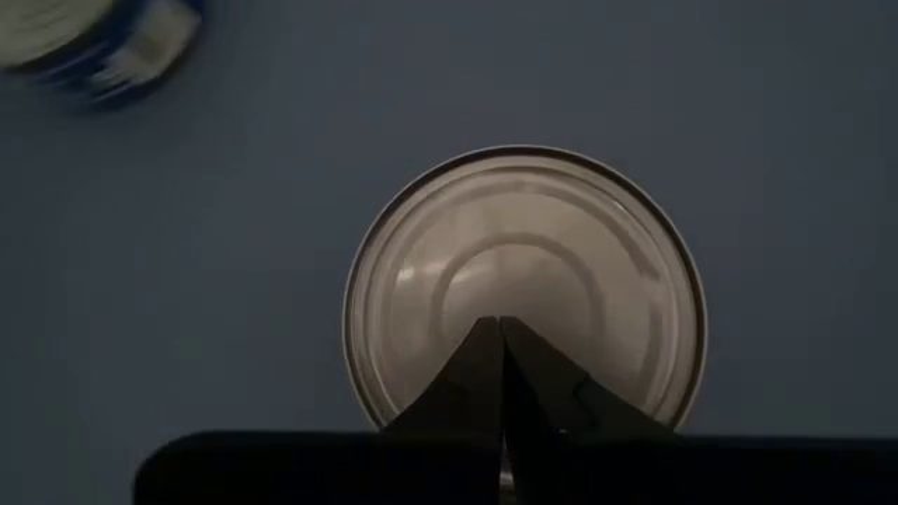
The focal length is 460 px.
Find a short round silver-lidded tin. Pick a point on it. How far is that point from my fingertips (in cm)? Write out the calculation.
Where the fingertips would meet: at (498, 334), depth ≈ 10.9 cm
Short round silver-lidded tin: at (522, 233), depth ≈ 13.6 cm
Ahead = object depth − fingertip depth = 13.6 − 10.9 = 2.7 cm
Right of the fingertips ≈ 1.0 cm
Down from the fingertips ≈ -2.5 cm
Total distance = √(ahead² + right² + down²) = √(2.7² + 1.0² + (-2.5)²) = 3.8 cm
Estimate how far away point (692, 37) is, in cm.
14.5
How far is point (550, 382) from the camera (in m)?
0.070
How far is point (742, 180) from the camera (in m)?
0.136
